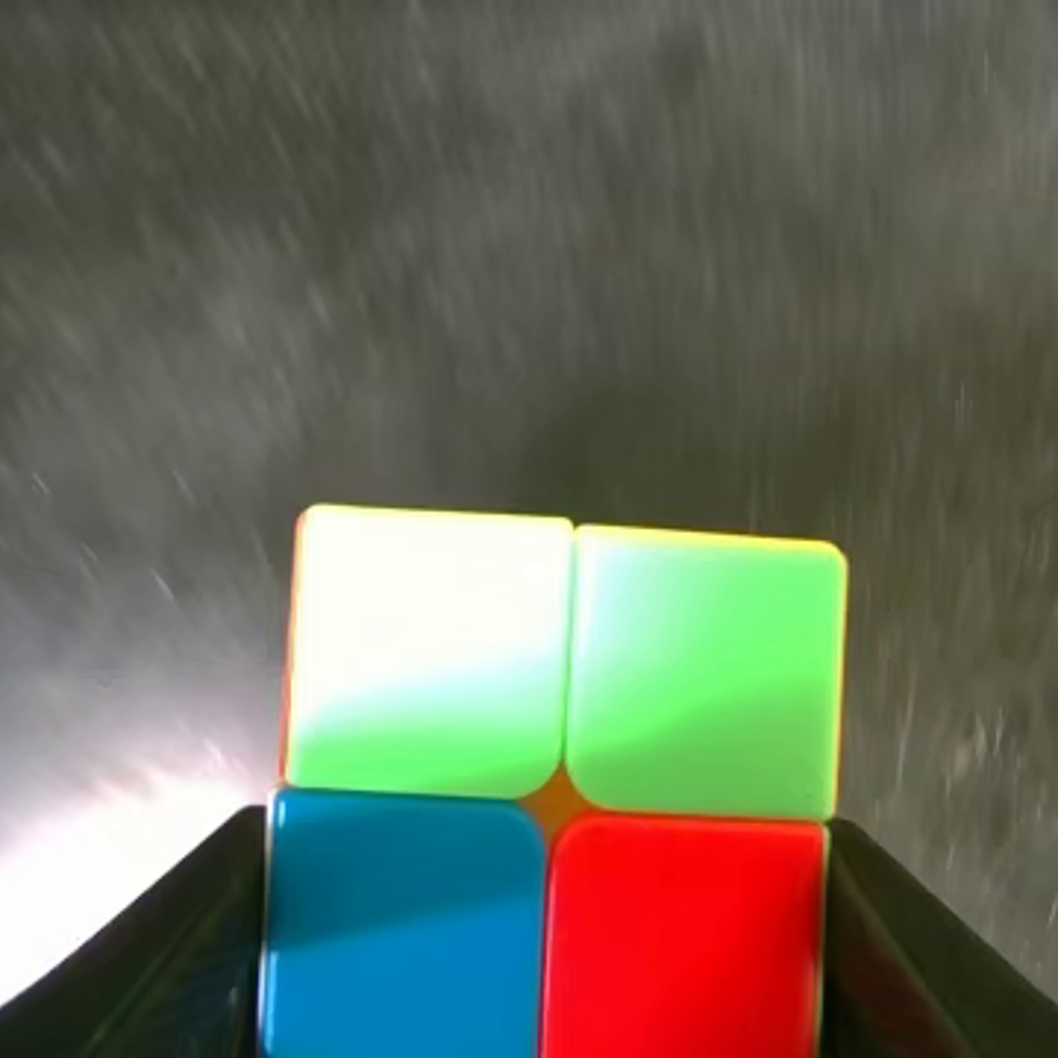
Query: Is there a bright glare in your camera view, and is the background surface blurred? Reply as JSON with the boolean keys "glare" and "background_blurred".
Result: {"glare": true, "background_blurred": true}
Query: Along the viewing direction, how far away is the puzzle cube at (556, 692)?
Result: 0.084 m
Query: I'd like to know the width of the puzzle cube at (556, 692).
Result: 0.024 m
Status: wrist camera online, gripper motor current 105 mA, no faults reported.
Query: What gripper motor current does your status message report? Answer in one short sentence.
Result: The gripper motor current is reported as 105 mA.
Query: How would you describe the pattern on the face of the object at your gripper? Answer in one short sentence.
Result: It has a two-by-two grid of coloured squares, with two green ones above a blue one and a red one.
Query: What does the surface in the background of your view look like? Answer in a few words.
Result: A dull grey, streaky surface
